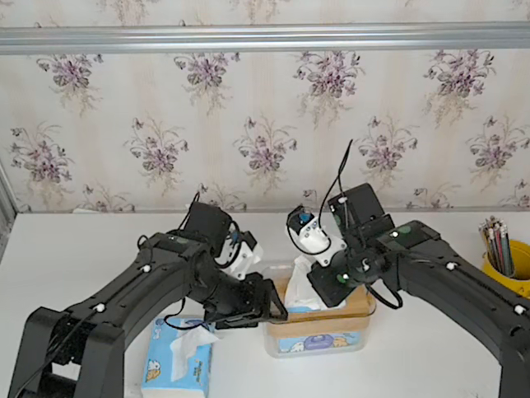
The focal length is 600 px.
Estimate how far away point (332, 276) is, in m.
0.87
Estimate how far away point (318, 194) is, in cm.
124.7
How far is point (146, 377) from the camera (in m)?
0.92
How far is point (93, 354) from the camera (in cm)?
54.4
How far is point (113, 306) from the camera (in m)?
0.60
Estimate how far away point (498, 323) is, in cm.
59.3
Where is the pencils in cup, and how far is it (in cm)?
(495, 236), 97.0 cm
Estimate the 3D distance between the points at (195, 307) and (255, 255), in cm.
14.3
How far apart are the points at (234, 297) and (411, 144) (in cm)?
52.1
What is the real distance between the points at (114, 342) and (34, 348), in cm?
7.7
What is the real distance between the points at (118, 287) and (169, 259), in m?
0.09
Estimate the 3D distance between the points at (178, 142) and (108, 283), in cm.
57.5
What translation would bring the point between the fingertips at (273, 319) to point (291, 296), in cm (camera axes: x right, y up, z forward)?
3.0, 3.5, 2.9
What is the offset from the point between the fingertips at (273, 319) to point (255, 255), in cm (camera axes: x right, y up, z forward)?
-2.8, 10.1, -2.1
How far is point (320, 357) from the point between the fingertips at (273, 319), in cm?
11.2
